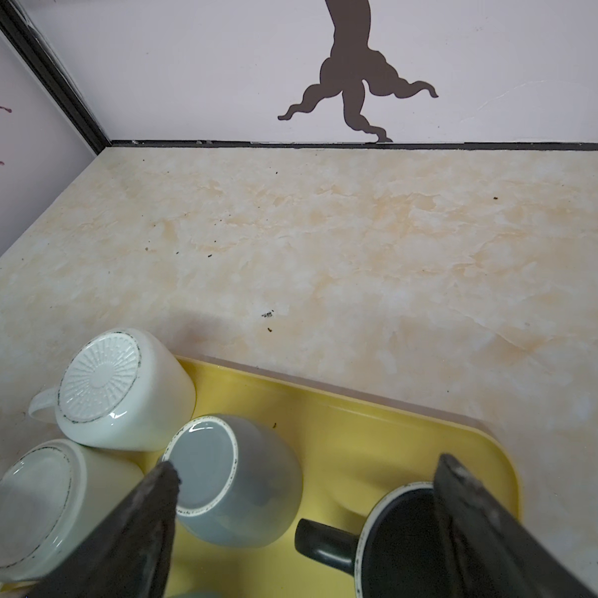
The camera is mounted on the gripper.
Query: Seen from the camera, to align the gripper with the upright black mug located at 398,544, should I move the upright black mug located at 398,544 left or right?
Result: left
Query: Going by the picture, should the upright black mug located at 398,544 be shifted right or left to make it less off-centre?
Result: left
